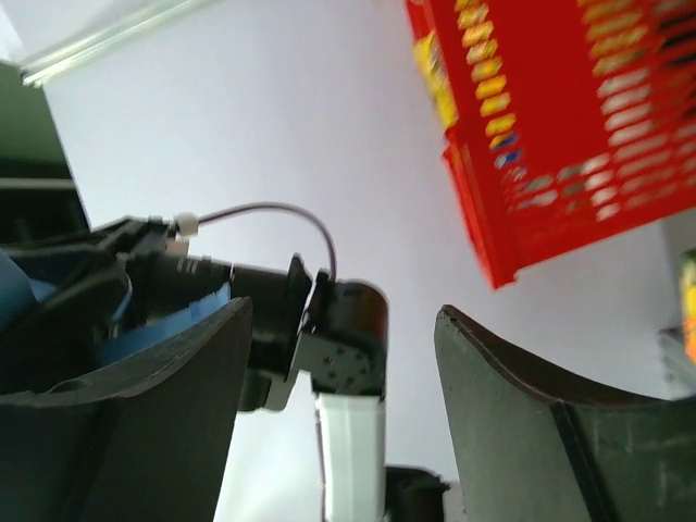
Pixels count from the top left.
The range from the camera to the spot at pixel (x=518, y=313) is 0.689 m.
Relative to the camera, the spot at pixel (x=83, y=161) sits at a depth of 0.787 m.
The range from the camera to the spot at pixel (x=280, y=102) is 0.697 m.
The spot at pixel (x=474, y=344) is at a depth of 0.104 m.
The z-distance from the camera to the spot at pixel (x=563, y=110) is 0.367 m.
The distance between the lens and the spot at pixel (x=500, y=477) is 0.086 m.
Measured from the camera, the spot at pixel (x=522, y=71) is 0.363 m away.
